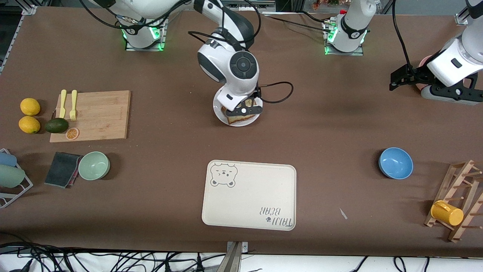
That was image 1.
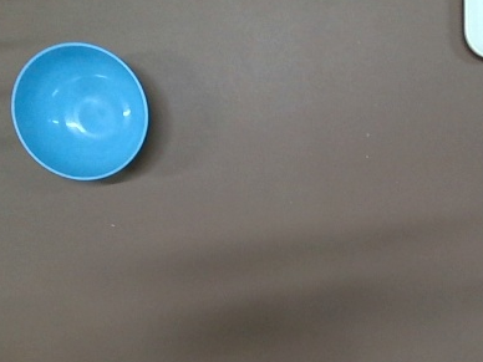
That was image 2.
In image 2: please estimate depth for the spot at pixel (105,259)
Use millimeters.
575
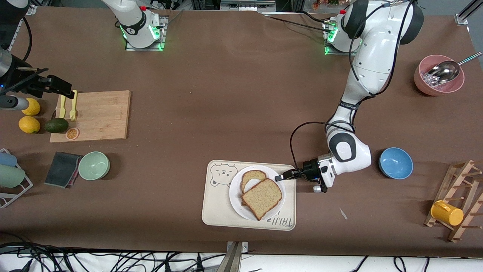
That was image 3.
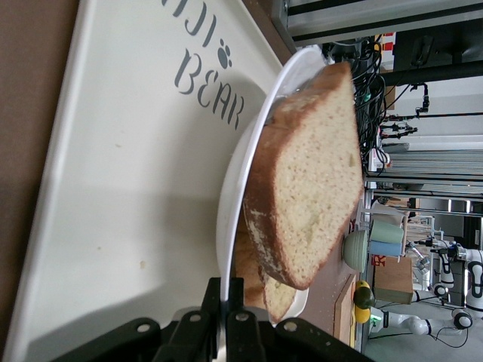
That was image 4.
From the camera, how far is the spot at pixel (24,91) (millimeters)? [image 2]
518
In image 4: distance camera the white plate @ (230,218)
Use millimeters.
129
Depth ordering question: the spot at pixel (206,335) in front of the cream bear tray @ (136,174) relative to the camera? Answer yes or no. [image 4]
Yes.
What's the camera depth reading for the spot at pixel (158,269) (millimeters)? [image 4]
163
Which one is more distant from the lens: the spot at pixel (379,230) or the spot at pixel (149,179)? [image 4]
spot at pixel (379,230)
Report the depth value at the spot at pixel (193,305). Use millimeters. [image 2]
575
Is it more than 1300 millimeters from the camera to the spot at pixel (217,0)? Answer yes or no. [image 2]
No.
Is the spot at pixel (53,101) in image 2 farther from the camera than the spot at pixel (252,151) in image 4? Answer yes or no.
Yes.
